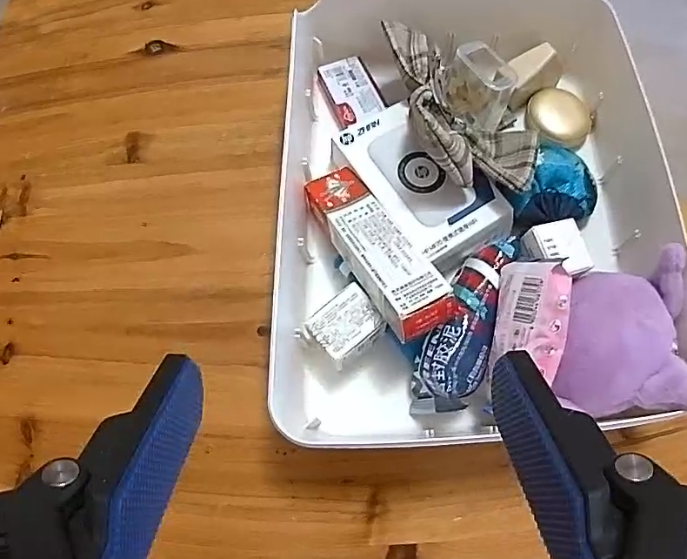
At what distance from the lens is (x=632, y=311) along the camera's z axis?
274 millimetres

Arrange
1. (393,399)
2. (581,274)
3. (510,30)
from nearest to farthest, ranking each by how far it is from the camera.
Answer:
(581,274) < (393,399) < (510,30)

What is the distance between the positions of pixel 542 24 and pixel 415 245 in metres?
0.228

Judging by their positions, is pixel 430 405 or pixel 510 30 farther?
pixel 510 30

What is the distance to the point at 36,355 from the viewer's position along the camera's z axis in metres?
0.367

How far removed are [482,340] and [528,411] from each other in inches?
8.24

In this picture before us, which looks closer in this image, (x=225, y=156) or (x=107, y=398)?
(x=107, y=398)

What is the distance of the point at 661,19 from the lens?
49.77 inches

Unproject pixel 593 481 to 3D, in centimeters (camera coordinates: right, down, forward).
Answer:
(4.0, 3.4, 7.6)

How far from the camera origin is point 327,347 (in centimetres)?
31.6

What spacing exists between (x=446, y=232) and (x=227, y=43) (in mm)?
275

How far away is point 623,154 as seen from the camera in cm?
34.8

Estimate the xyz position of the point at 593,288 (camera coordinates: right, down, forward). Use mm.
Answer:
(146, 8, 292)

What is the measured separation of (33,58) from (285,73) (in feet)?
0.949

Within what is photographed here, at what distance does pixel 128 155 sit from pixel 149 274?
112 mm

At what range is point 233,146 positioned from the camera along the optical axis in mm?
414

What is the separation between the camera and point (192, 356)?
36.2 cm

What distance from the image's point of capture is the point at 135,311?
1.229ft

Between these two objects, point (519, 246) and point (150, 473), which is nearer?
point (150, 473)

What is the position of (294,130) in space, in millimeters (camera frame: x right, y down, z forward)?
(-32, -96, 336)

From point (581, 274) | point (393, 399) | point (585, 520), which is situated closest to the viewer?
point (585, 520)

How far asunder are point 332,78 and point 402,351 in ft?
0.727

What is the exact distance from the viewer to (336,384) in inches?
13.68
